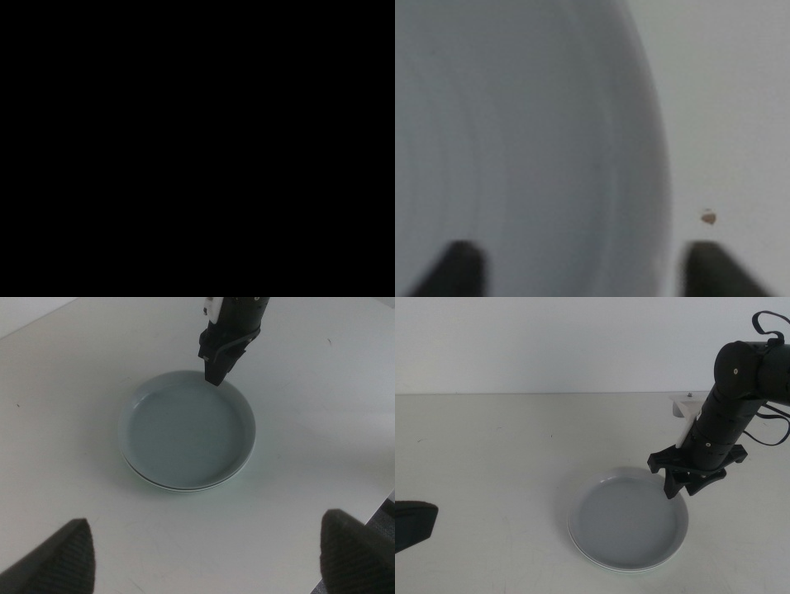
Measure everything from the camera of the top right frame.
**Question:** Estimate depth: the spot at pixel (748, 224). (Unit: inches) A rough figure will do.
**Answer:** It's about 7 inches away.

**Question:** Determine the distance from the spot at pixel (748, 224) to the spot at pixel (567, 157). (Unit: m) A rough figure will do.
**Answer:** Around 0.04 metres.

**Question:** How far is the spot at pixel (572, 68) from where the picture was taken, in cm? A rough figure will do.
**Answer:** Close to 16 centimetres.

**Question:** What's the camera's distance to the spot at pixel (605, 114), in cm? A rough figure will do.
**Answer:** About 17 centimetres.

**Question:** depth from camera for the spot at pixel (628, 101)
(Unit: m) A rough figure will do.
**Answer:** Roughly 0.17 metres from the viewpoint.

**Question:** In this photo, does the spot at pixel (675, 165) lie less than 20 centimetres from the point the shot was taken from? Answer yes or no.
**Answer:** Yes

